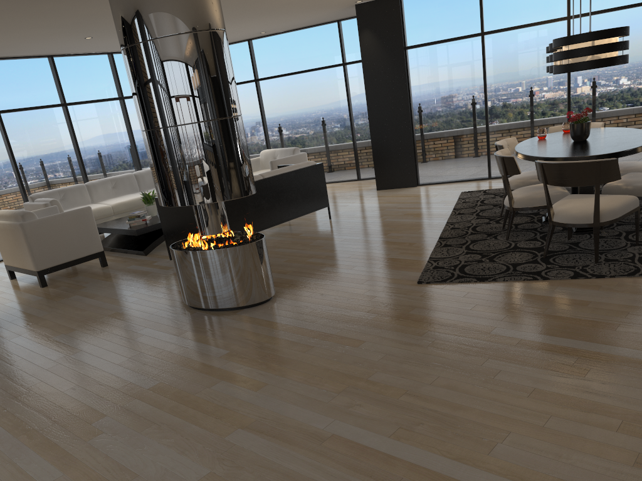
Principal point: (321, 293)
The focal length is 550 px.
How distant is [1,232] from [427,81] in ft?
20.0

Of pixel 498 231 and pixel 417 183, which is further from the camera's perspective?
pixel 417 183

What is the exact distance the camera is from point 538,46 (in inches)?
299

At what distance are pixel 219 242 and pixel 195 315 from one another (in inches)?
25.3

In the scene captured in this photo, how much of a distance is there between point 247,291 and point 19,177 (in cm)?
558

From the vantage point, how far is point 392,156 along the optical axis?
342 inches

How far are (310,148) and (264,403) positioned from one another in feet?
26.7

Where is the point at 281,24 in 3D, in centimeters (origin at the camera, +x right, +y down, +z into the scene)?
(-64, -434, 892)

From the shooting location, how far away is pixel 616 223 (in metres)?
5.17

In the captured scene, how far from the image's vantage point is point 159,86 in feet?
13.1

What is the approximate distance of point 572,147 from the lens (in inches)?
196

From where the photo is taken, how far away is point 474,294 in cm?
408

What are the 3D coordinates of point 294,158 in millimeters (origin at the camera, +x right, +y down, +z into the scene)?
(-427, -2171, 8869)

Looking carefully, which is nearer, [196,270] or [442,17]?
[196,270]

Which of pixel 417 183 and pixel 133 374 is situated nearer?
pixel 133 374

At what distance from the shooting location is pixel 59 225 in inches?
247

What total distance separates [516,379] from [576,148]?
2951mm

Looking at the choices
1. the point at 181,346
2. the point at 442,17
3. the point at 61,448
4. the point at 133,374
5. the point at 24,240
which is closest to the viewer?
the point at 61,448

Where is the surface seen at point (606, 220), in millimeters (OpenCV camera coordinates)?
(2162, -551, 4189)

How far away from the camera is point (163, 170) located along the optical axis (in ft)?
14.0

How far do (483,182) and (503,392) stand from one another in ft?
19.9

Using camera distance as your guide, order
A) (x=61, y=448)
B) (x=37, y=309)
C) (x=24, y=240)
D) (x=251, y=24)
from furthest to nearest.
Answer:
(x=251, y=24) → (x=24, y=240) → (x=37, y=309) → (x=61, y=448)

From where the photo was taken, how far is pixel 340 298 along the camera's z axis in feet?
14.5
